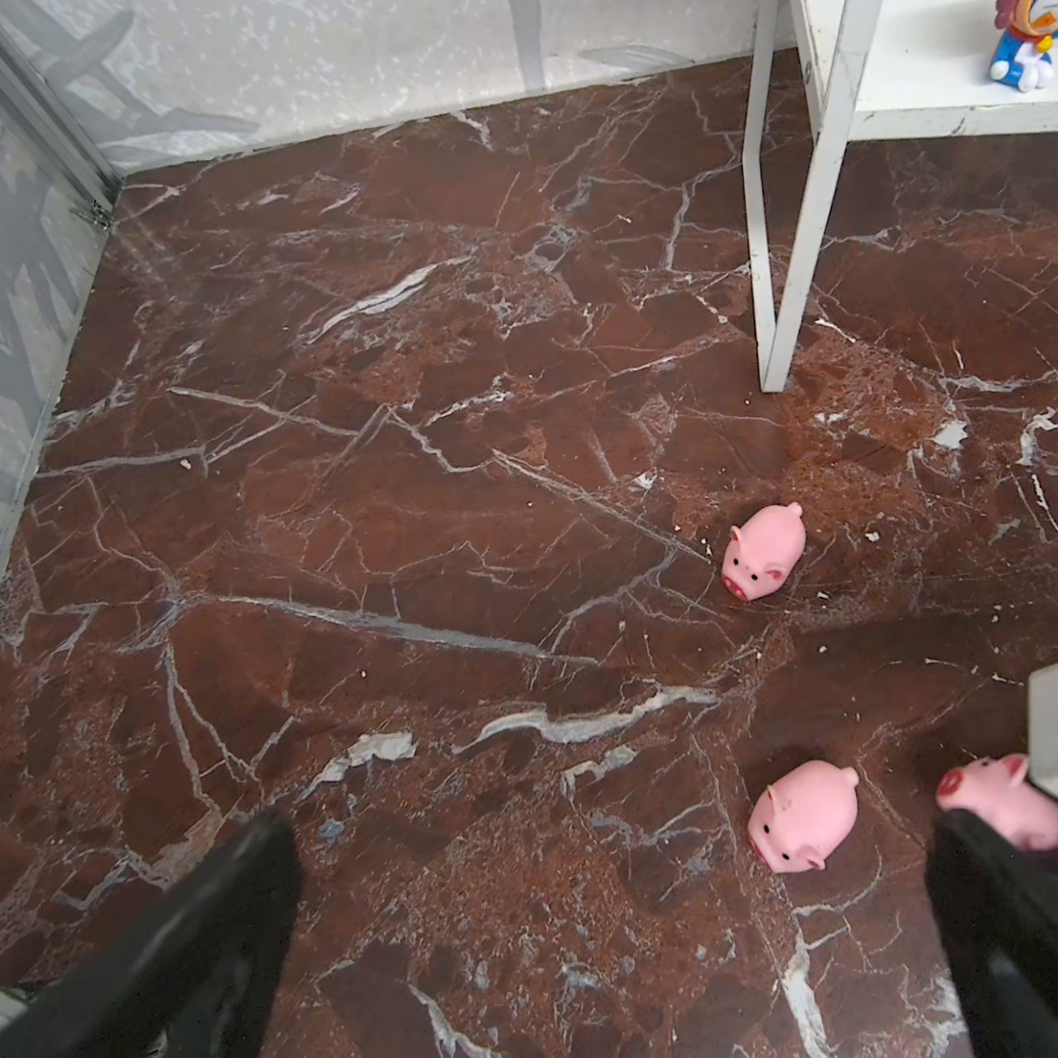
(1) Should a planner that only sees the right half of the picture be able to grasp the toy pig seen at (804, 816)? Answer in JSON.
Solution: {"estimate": "yes"}
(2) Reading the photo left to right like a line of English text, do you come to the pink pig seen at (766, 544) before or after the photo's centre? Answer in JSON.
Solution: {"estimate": "after"}
